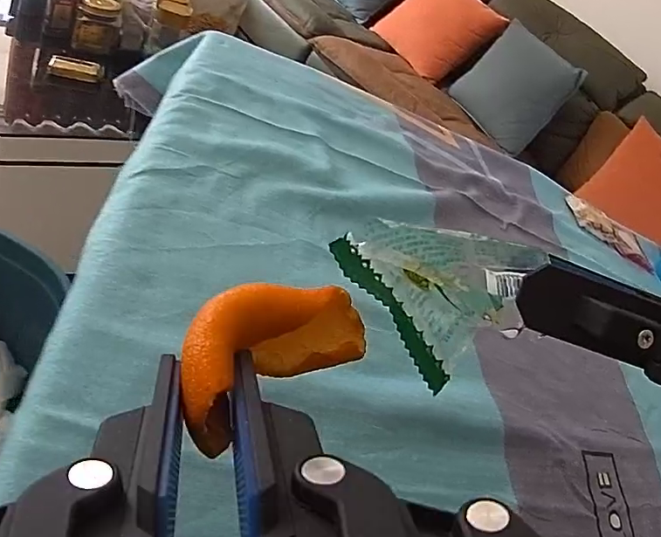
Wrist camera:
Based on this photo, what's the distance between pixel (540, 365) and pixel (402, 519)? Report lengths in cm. 27.5 cm
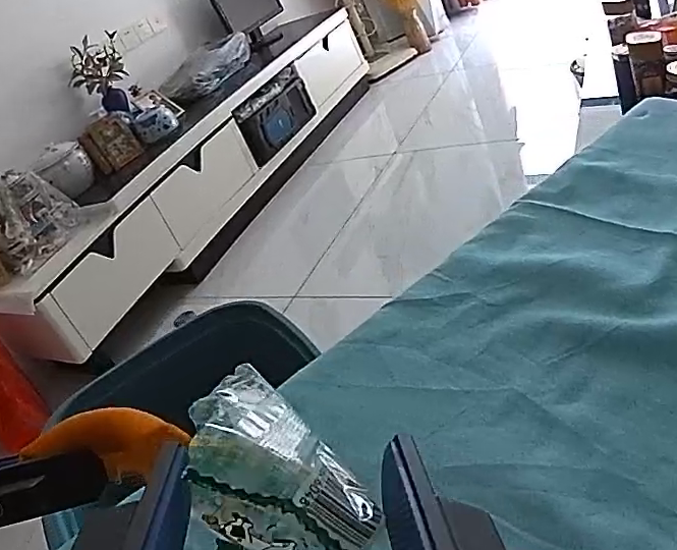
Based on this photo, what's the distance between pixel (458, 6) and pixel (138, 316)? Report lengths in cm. 273.8 cm
